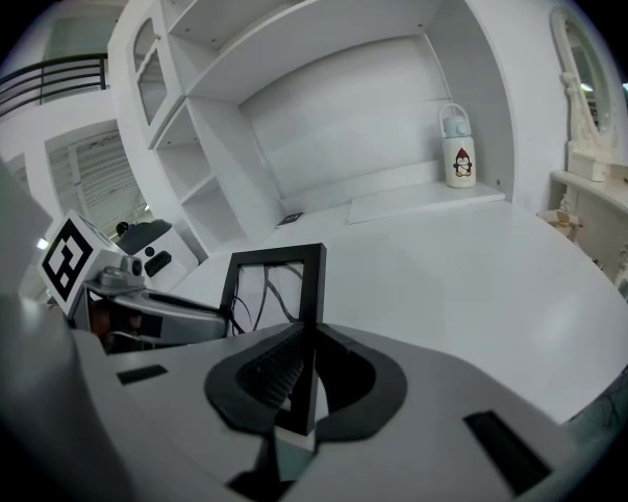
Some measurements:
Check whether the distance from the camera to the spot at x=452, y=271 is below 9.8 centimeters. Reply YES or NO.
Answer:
NO
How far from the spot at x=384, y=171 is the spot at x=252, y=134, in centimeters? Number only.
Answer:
50.4
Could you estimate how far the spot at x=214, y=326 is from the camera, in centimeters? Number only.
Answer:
12.1
